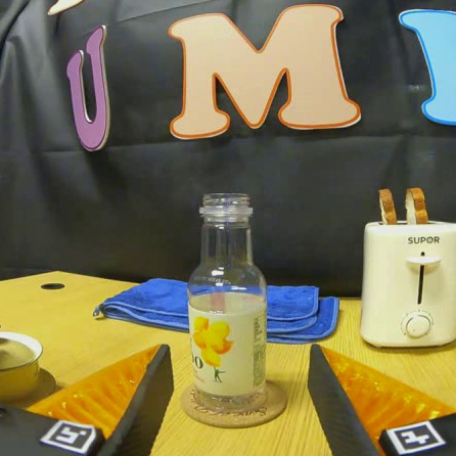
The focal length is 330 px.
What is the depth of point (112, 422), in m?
0.075
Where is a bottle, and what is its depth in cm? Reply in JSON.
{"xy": [227, 282], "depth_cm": 22.4}
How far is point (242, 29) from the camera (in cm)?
60.6
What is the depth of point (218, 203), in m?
0.238
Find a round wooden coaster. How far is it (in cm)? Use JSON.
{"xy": [276, 400], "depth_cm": 25.0}
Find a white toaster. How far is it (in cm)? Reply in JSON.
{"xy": [413, 262], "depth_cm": 32.2}
